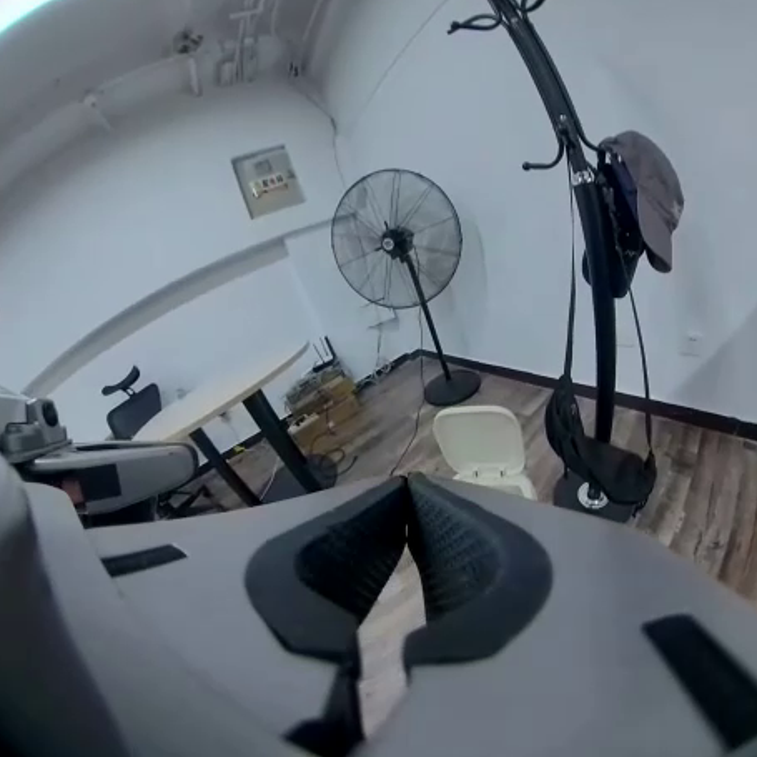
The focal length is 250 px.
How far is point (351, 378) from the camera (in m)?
2.40
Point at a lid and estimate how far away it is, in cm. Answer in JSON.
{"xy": [474, 438], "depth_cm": 54.5}
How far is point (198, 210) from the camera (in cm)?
151.5
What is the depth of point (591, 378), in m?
1.15
